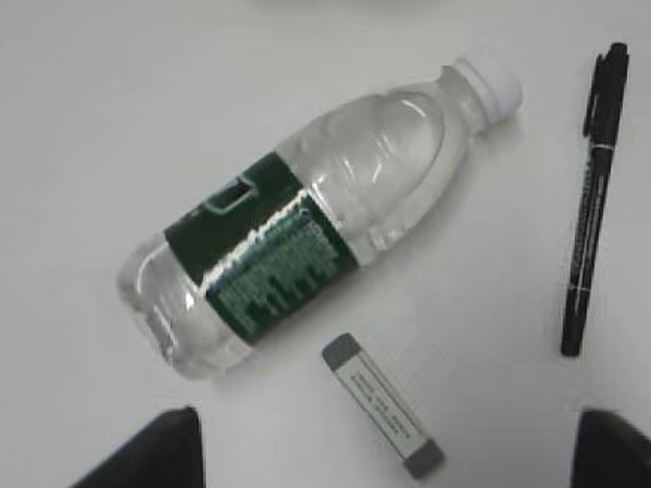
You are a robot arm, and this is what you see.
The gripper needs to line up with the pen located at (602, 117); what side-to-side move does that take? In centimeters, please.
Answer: Right: 9.7 centimetres
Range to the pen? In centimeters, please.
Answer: 31.9 centimetres
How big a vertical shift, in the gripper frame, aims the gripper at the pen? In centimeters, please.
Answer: Up: 1.8 centimetres
